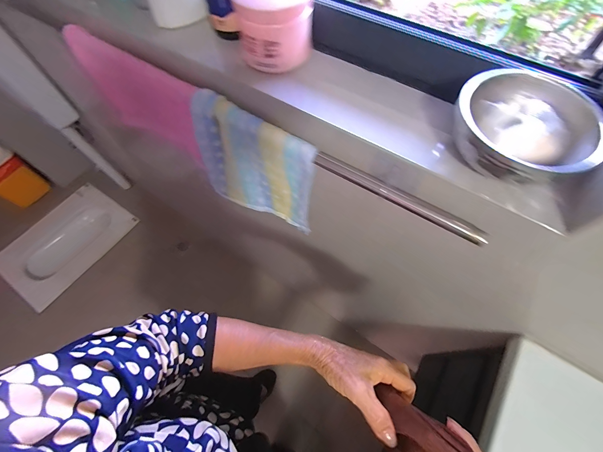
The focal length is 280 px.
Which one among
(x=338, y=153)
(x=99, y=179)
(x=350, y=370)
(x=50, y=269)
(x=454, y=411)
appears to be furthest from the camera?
(x=99, y=179)

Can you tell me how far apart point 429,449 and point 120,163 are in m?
1.83

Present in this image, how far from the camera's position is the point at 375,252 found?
68.6cm

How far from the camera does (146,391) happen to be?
0.788 ft

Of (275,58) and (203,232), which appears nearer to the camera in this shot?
(275,58)

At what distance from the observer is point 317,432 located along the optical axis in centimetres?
107.5

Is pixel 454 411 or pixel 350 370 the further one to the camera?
pixel 454 411

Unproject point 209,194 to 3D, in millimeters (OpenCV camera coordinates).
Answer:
(-567, -198, 1711)

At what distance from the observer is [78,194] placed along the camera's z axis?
1.58 m

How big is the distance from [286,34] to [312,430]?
4.190 feet

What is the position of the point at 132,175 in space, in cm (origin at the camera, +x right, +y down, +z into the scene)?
(-98.7, -29.4, 161.9)

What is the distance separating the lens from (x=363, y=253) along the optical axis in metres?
0.70

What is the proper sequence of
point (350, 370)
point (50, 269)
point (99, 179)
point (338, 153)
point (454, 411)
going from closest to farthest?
1. point (350, 370)
2. point (338, 153)
3. point (454, 411)
4. point (50, 269)
5. point (99, 179)

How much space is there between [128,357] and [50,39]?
1.25 metres

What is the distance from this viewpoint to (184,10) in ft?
1.45

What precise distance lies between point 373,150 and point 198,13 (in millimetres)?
365

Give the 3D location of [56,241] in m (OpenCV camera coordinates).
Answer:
(-1.303, 0.080, 1.474)

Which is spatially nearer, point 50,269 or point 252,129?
point 252,129

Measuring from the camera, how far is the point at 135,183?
1.62 meters

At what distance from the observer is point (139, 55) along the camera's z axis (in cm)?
54.0

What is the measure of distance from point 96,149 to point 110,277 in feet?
2.25

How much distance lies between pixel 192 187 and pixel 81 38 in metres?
1.22

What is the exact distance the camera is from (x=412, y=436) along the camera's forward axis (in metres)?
0.28
